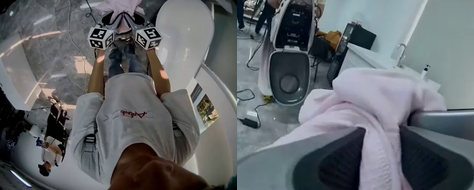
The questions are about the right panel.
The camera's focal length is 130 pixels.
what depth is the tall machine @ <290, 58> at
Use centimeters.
94 cm
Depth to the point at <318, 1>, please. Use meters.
0.86 m
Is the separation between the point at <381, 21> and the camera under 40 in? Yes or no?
no
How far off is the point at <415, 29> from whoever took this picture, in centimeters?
135 cm
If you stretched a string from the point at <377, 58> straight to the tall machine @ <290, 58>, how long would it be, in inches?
29 in
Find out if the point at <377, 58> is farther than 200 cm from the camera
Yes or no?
no
